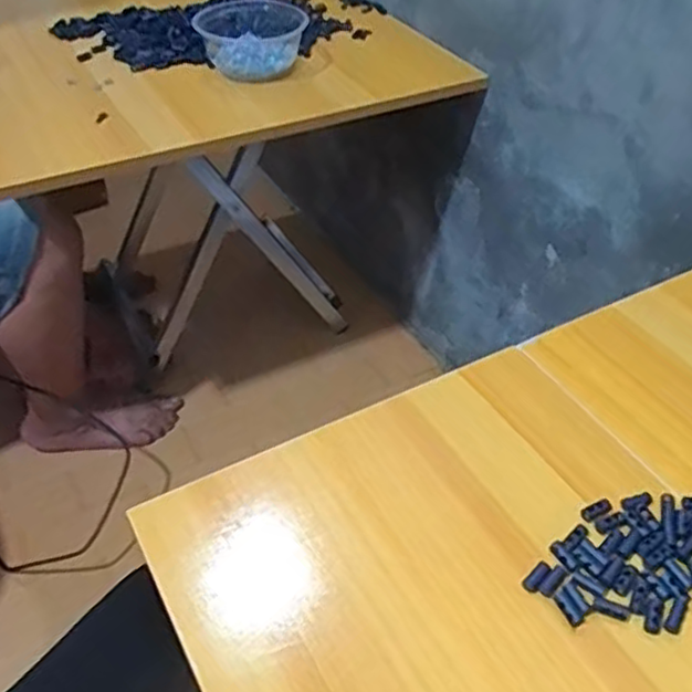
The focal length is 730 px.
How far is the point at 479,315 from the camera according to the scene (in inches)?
43.92

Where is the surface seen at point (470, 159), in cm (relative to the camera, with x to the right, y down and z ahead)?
(17.4, -26.1, 102.2)

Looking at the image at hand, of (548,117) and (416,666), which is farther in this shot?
(548,117)

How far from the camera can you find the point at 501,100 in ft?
3.020

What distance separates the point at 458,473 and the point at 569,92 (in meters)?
0.544

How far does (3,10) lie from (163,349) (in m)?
0.515

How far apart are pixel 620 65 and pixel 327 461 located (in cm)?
54.7

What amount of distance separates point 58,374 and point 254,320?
1.614ft

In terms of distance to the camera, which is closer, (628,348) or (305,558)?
(305,558)

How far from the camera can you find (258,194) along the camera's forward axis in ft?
4.870

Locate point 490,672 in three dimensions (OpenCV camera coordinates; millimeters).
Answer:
(74, 167, 374)

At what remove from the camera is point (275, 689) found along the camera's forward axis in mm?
369

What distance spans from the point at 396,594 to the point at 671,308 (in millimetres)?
337

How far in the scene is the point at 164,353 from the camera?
3.732 feet

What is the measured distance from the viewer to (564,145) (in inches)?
33.64

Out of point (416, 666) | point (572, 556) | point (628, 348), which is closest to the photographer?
point (416, 666)

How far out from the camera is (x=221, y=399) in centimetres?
119.5

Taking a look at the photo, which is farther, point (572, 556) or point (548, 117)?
point (548, 117)

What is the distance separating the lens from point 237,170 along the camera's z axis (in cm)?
103.8

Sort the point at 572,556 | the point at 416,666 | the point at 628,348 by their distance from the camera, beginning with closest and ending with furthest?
the point at 416,666
the point at 572,556
the point at 628,348

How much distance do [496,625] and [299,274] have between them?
0.874m

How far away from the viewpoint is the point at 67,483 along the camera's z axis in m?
1.075

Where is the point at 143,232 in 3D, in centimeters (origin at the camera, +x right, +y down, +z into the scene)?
(-35.8, -20.0, 131.3)
